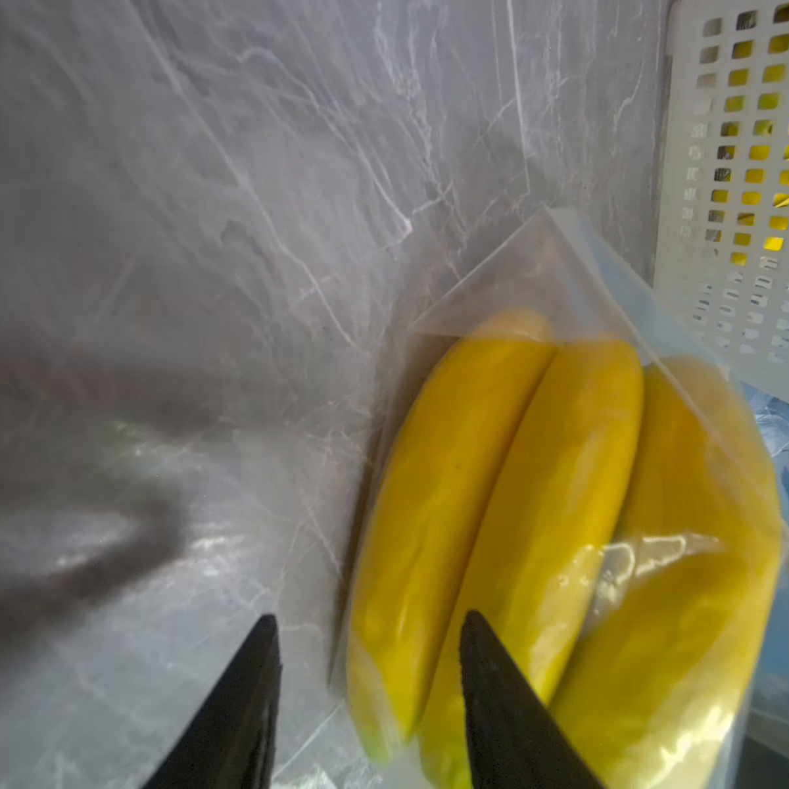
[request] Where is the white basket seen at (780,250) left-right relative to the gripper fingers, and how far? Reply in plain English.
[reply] I'd say 21 cm right.
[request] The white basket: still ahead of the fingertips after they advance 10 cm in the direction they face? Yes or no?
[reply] yes
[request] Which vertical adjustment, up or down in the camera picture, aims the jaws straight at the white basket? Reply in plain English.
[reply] The answer is up.
